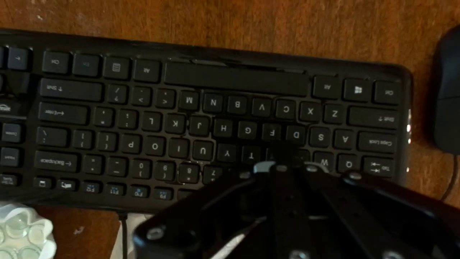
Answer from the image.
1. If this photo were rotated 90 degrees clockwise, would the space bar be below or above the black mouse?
Above.
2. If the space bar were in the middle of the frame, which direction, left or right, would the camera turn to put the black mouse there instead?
Right.
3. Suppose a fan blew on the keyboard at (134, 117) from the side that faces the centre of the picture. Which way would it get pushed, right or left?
Left.
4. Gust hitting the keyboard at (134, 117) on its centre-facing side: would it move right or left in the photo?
Left.
